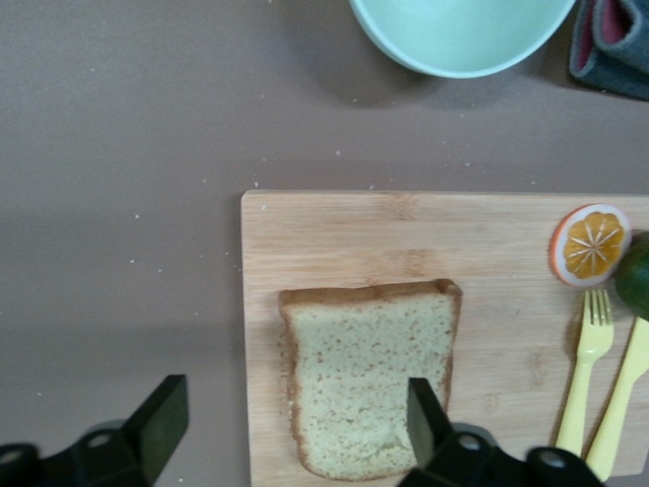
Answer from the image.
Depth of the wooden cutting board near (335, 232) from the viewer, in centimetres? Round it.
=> It's roughly 24 cm from the lens.
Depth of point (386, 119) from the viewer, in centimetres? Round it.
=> It's roughly 24 cm from the lens.
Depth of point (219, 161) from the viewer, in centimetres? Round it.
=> It's roughly 24 cm from the lens.
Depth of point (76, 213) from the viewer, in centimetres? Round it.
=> It's roughly 24 cm from the lens.
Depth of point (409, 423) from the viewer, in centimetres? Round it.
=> It's roughly 14 cm from the lens.
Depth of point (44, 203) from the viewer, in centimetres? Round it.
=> It's roughly 23 cm from the lens.
